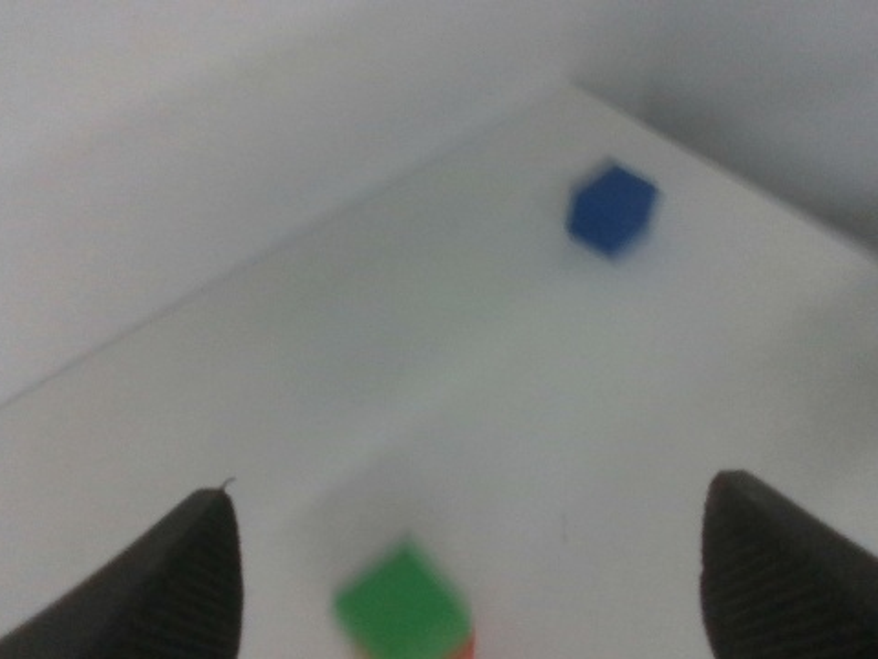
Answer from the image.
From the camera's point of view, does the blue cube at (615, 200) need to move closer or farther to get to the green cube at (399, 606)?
closer

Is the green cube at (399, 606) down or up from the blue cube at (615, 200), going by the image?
down

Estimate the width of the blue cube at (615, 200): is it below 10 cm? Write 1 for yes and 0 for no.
1

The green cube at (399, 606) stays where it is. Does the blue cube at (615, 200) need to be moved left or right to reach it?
left

